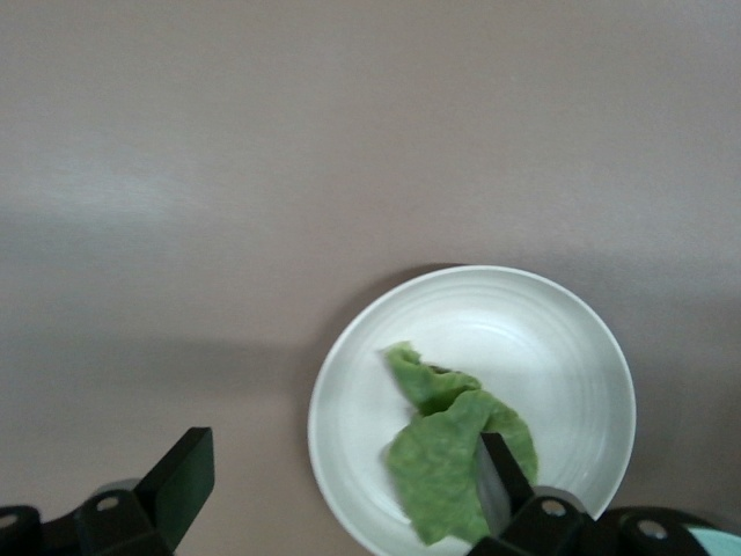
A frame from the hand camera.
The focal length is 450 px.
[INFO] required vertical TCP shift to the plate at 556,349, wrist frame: up: 0.01 m
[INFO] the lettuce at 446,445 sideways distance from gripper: right: 0.05 m
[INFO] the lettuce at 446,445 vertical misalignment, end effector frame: down: 0.04 m
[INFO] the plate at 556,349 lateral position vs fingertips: right: 0.12 m
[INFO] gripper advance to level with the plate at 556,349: 0.12 m
